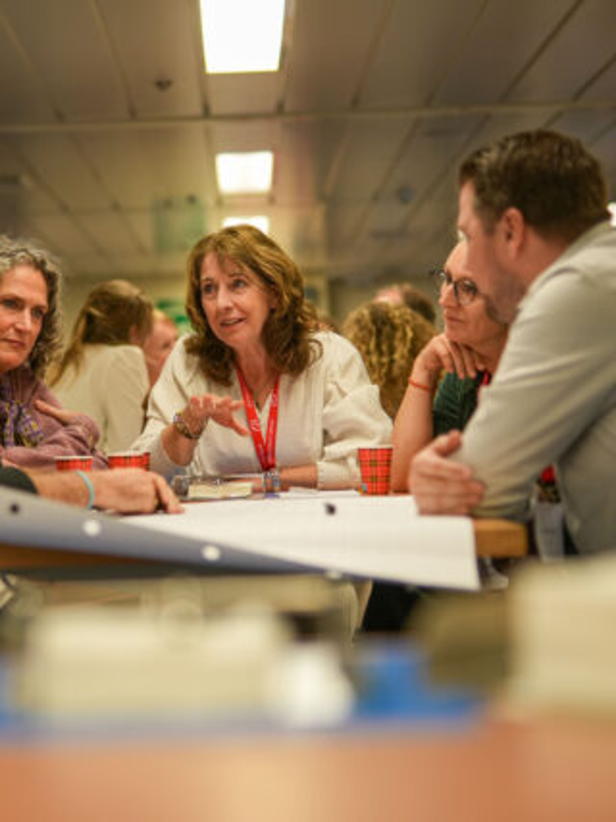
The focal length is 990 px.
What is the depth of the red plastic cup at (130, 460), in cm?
225.0
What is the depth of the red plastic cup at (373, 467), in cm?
233.0
